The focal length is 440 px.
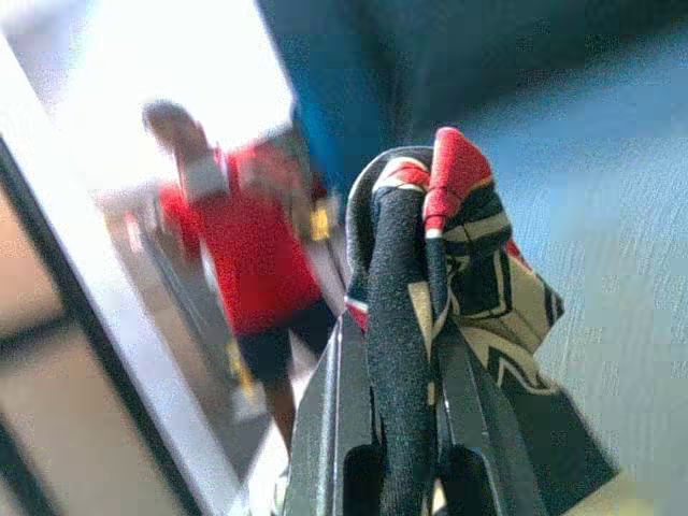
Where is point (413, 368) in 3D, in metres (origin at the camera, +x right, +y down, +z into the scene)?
(0.012, 0.018, 0.072)

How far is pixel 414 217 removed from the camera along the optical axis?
8.6 cm

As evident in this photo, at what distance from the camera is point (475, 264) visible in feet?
0.335

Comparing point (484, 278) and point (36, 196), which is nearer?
point (484, 278)

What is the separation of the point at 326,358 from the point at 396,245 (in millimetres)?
25

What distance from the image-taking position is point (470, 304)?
0.360 feet

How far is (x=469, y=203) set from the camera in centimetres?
9.2

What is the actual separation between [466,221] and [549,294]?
0.136ft

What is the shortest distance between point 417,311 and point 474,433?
2.1 cm

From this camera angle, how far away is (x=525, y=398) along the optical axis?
0.109 m

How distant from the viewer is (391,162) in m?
0.099

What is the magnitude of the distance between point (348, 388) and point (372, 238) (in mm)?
33

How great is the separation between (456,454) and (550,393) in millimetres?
56

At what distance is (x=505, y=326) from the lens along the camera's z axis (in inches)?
4.49

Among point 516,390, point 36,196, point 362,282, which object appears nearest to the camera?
point 362,282

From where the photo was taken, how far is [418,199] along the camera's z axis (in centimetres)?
8.9

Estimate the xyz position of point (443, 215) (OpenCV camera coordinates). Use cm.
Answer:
(1.9, -0.8, 8.4)

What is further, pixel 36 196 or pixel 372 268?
pixel 36 196

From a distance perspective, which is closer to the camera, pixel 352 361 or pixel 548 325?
pixel 352 361

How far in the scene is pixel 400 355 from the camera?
0.073m

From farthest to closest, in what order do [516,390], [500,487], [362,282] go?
[516,390] > [362,282] > [500,487]

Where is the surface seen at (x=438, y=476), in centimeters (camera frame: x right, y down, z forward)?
(1.5, 3.4, 6.7)

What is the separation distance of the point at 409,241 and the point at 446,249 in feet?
0.035
